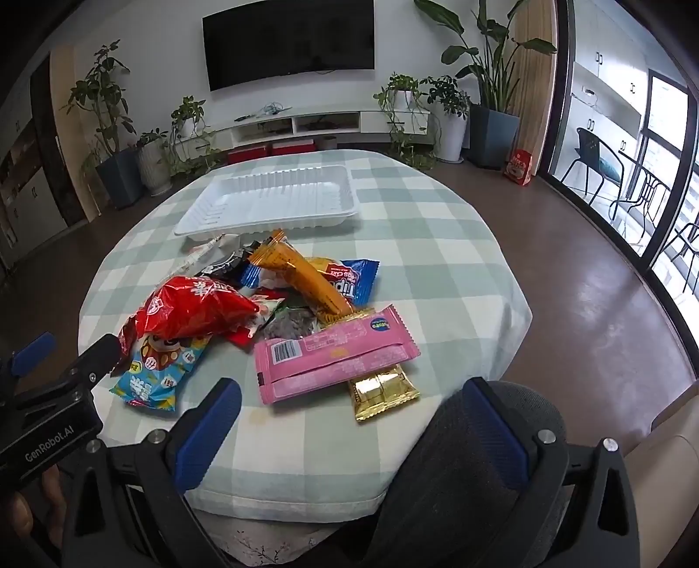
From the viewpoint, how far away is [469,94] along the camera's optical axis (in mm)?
1559

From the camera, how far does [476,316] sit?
255 mm

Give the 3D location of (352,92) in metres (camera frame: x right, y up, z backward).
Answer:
(0.017, 1.740, -1.708)

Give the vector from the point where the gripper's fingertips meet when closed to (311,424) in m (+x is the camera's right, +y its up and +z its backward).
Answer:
(-0.030, -0.055, -0.057)

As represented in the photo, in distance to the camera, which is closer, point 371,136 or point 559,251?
point 559,251

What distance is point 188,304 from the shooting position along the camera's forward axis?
0.19 meters

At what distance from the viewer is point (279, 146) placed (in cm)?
183.8

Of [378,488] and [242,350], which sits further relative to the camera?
[242,350]

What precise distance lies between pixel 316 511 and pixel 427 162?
2097 millimetres

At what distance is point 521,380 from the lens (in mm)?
742

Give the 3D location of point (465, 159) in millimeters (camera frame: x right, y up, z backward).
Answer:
(1023, 1287, -1994)

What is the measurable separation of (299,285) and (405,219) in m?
0.22

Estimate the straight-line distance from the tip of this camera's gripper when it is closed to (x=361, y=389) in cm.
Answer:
7.1

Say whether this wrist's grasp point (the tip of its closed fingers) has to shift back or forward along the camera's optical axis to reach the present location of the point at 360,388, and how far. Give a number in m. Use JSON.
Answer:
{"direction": "forward", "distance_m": 0.065}

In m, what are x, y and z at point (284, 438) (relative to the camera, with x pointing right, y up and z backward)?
(-0.050, -0.100, -0.177)

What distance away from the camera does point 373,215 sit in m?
0.39

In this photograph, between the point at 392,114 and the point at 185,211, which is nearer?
the point at 185,211

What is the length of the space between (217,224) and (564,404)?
1.11 meters

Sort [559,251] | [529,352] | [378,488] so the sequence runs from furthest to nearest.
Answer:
[559,251] > [529,352] > [378,488]

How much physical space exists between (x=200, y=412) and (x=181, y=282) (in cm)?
15.7

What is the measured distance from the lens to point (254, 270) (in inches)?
10.70

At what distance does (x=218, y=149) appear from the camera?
165.0cm

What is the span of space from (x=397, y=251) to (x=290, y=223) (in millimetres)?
147

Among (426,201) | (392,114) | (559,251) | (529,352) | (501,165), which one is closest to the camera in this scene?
(426,201)

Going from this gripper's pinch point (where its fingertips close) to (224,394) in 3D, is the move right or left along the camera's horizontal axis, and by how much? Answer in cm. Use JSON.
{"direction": "left", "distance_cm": 5.0}

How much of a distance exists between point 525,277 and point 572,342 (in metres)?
0.38

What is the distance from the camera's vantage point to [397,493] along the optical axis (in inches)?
6.12
